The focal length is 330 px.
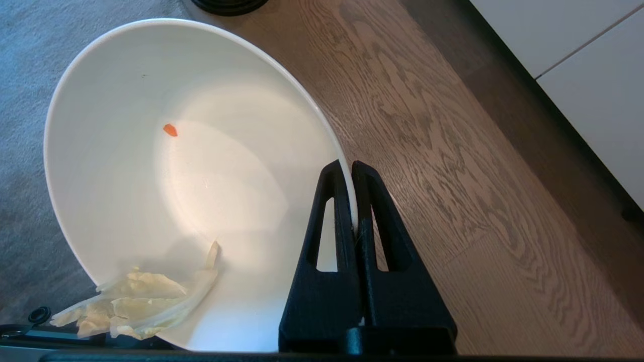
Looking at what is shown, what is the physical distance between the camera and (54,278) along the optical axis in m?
0.628

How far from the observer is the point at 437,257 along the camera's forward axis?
66.5 cm

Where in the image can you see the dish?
[150, 166]

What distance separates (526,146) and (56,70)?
104.4 centimetres

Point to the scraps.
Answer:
[135, 306]

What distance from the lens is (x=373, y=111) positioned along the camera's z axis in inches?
27.90

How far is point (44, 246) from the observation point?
63.7 centimetres

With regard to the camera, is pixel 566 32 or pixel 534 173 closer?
pixel 566 32

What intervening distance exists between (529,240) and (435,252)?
0.207 m

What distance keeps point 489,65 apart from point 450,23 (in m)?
0.133

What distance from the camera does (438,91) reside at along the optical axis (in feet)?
2.364

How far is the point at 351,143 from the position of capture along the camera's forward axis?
695mm

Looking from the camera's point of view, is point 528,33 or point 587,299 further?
point 587,299

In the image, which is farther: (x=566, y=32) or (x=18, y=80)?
(x=18, y=80)

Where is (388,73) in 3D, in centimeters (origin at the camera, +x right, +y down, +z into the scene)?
(14.9, -24.9, 72.5)

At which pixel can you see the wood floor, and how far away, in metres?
(453, 151), 0.700 metres

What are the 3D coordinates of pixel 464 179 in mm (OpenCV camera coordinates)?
(307, -8, 692)

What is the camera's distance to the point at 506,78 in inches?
28.76

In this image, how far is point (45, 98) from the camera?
0.687m

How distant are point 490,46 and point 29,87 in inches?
40.37
